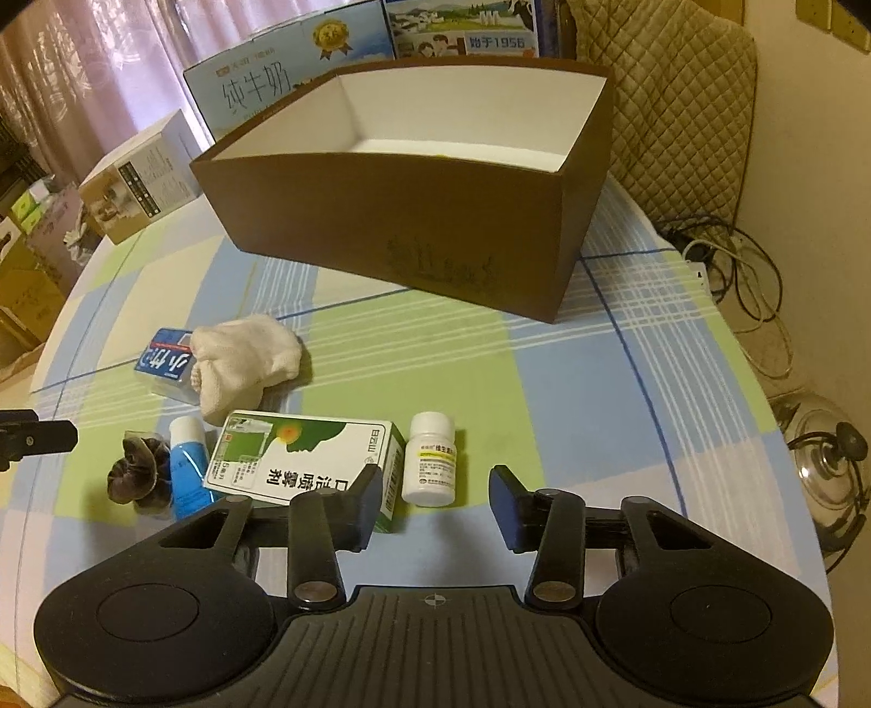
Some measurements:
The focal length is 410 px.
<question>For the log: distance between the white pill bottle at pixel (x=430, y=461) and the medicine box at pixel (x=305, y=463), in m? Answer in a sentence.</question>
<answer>A string stretched from the white pill bottle at pixel (x=430, y=461) to the medicine box at pixel (x=305, y=463) would measure 0.068 meters.</answer>
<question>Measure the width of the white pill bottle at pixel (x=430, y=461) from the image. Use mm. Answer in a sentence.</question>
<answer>The white pill bottle at pixel (x=430, y=461) is approximately 27 millimeters in width.</answer>
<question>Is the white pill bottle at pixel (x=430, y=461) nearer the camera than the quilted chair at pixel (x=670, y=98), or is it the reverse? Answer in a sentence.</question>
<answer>The nearer to the camera, of the white pill bottle at pixel (x=430, y=461) and the quilted chair at pixel (x=670, y=98), is the white pill bottle.</answer>
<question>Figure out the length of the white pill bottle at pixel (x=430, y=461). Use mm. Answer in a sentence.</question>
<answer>The object referred to as the white pill bottle at pixel (x=430, y=461) is roughly 51 millimeters long.</answer>
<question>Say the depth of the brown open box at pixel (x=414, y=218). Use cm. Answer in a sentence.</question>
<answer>In this image, the depth of the brown open box at pixel (x=414, y=218) is roughly 24.6 centimeters.</answer>
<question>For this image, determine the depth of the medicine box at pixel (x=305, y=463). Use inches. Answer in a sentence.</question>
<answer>The medicine box at pixel (x=305, y=463) appears at a camera distance of 8.3 inches.</answer>
